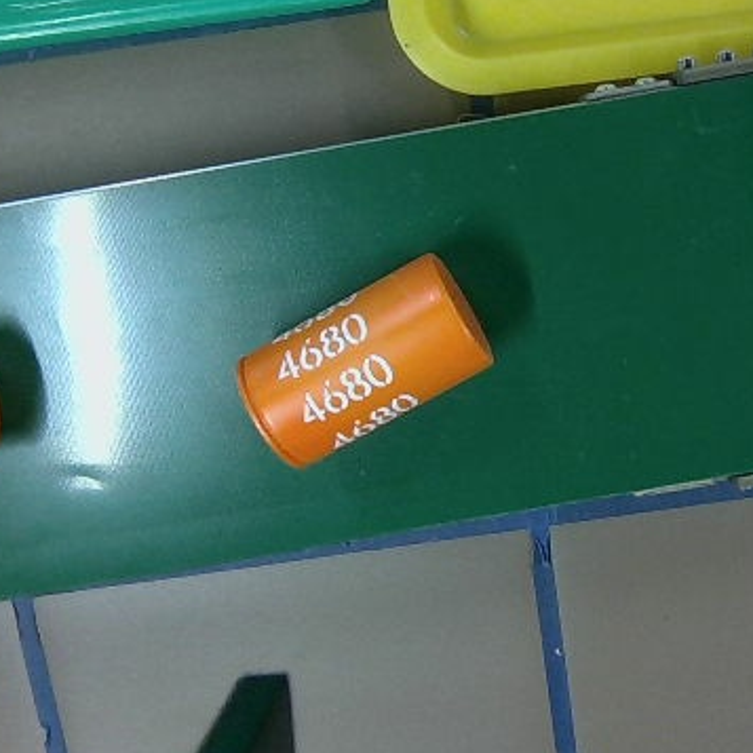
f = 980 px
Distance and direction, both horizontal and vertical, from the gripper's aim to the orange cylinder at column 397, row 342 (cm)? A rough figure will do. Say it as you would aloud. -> Five centimetres left and four centimetres up
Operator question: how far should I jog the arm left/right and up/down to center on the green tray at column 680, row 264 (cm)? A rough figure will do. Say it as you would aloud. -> Five centimetres right and six centimetres up
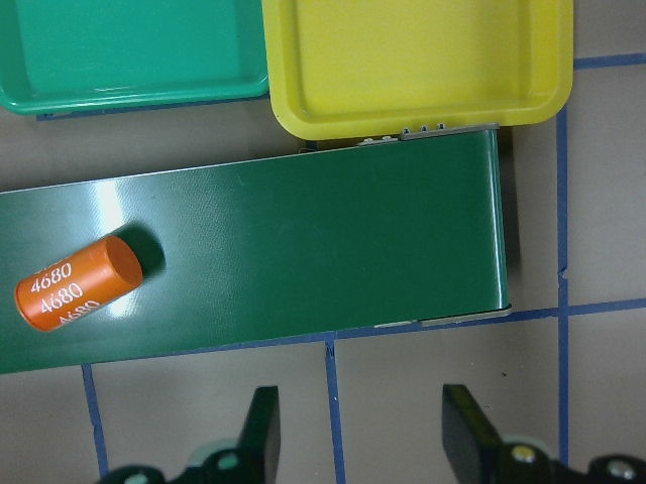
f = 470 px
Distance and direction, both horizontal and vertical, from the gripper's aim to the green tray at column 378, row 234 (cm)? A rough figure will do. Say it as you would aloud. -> Three centimetres right and four centimetres up
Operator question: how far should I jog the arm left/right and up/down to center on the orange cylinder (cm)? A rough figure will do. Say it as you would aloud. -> Twenty centimetres left and one centimetre up
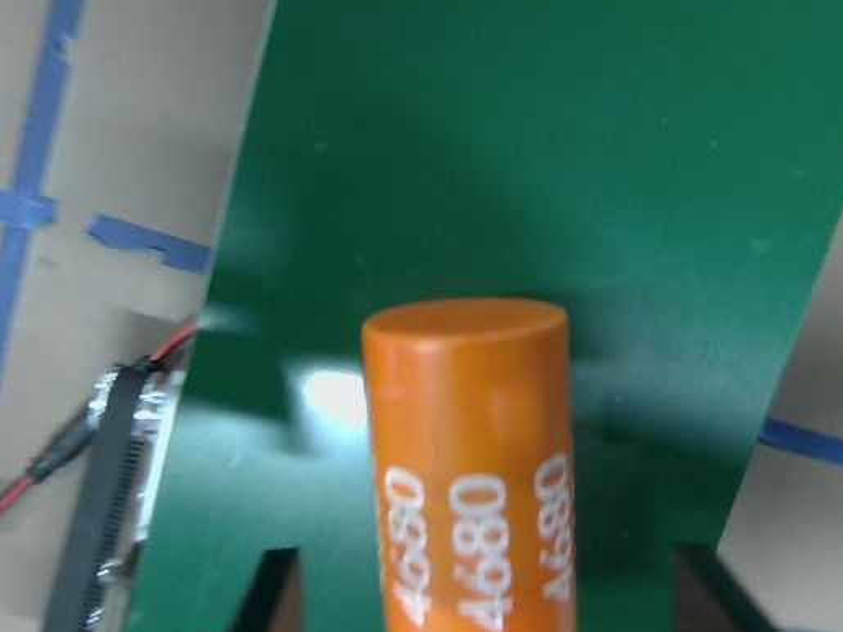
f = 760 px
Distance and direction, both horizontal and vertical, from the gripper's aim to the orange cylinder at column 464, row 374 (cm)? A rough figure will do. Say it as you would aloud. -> Zero centimetres left and four centimetres up
